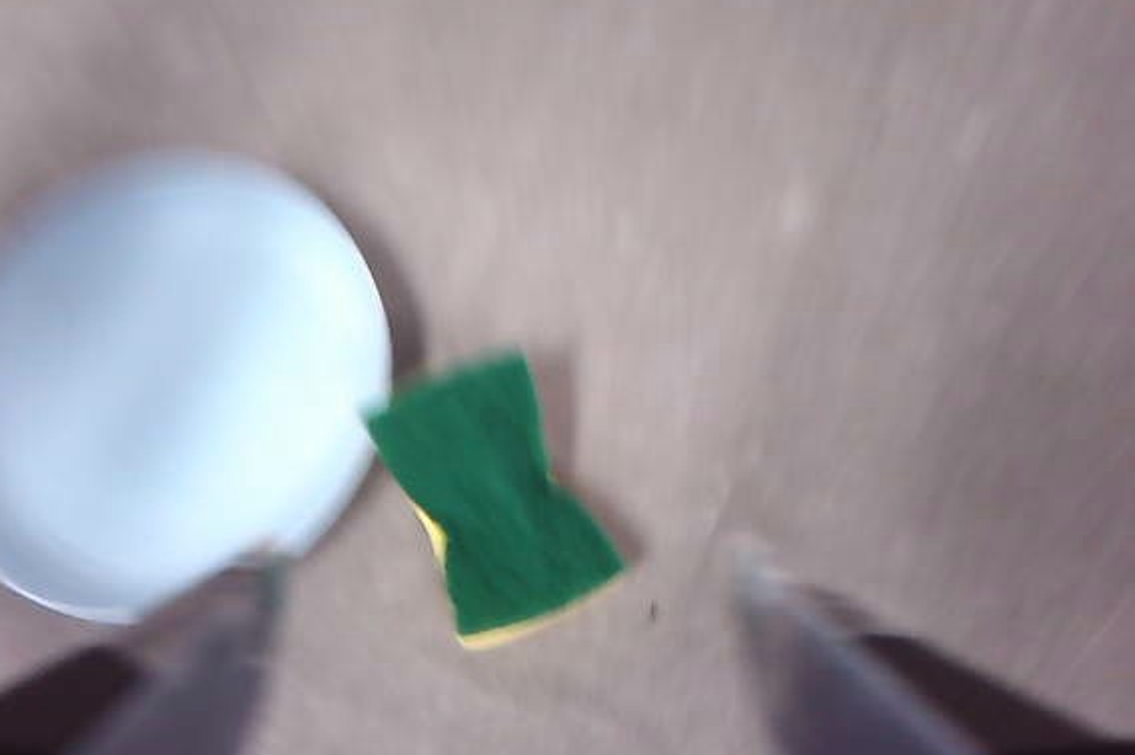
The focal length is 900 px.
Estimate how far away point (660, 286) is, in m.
0.394
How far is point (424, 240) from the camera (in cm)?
41.3
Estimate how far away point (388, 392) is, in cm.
39.0
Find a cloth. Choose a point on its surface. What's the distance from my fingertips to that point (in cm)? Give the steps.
Where the fingertips would meet: pixel (510, 562), depth ~ 13.4 cm
Cloth: pixel (498, 496), depth ~ 33.0 cm
Forward = object depth - fingertip depth = 33.0 - 13.4 = 19.6 cm
Right of the fingertips ~ -0.5 cm
Down from the fingertips ~ 1.4 cm
Total distance = sqrt(forward**2 + right**2 + down**2) = sqrt(19.6**2 + (-0.5)**2 + 1.4**2) = 19.7 cm
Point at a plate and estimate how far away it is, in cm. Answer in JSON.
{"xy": [150, 380], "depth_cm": 39.7}
